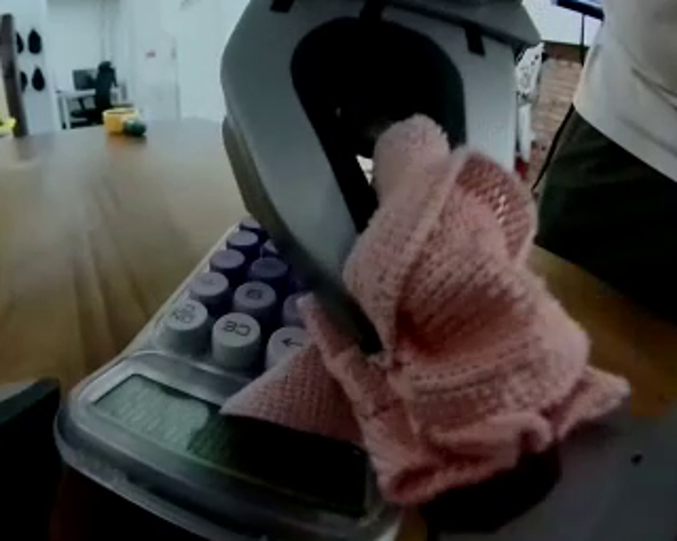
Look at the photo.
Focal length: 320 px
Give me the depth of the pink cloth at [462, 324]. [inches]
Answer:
2.6 inches
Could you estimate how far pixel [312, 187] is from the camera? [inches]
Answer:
3.5 inches
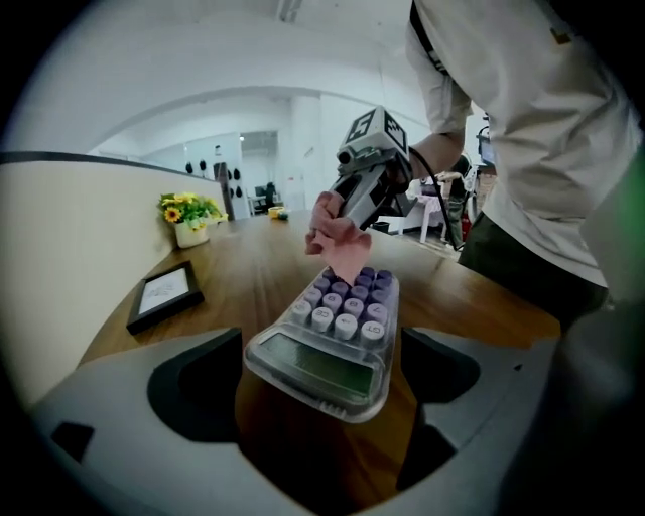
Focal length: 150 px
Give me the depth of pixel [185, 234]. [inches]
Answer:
13.9 inches
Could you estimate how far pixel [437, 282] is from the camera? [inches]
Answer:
7.7 inches
